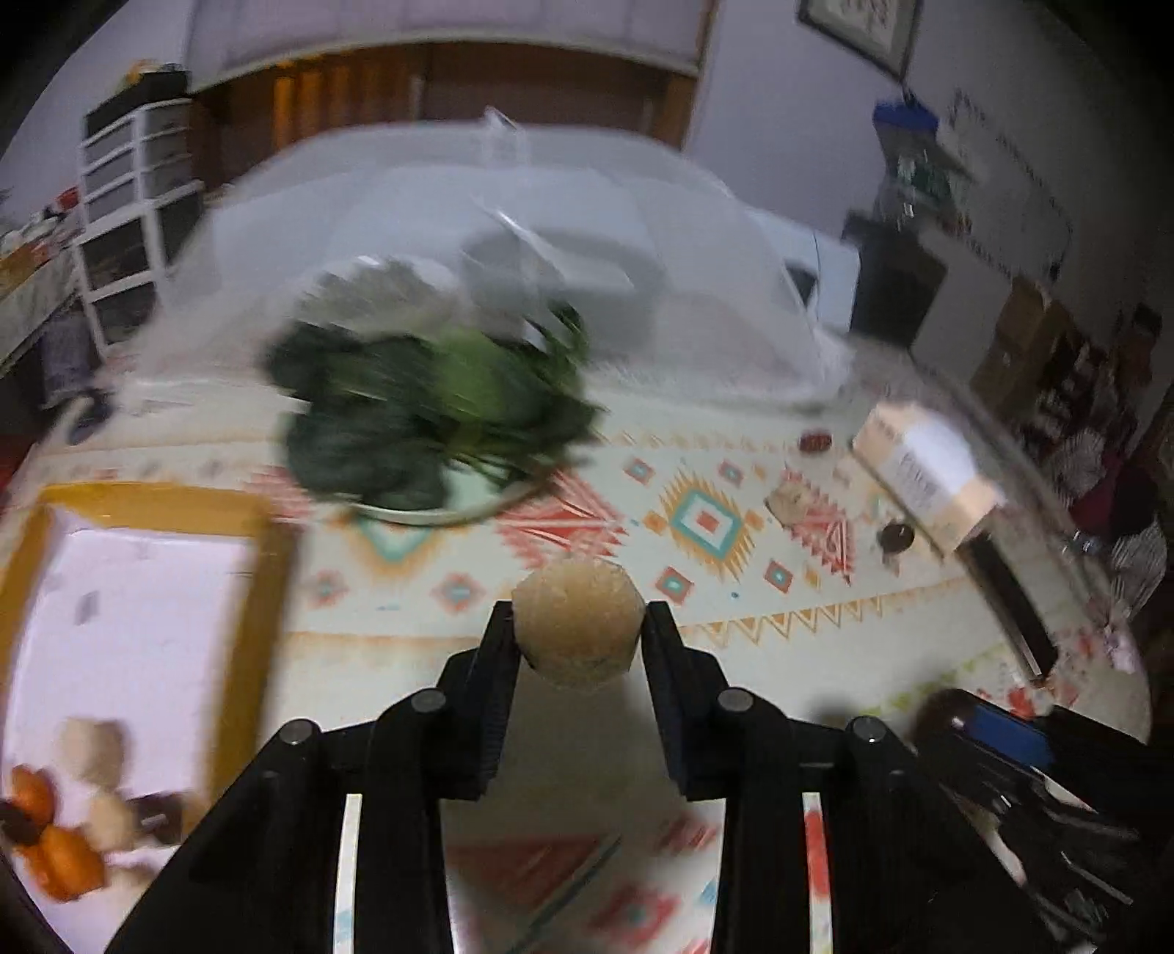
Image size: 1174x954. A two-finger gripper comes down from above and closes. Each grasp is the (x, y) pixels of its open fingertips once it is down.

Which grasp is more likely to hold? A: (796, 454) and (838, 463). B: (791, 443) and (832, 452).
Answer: B

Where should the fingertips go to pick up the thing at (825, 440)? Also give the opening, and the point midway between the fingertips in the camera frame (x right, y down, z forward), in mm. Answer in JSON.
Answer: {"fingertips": [[784, 443], [839, 454]], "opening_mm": 61, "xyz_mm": [196, -42, 347]}

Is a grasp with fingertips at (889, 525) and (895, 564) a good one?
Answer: Yes

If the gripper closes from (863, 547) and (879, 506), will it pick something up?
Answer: No

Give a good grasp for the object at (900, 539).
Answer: [[867, 526], [916, 560]]

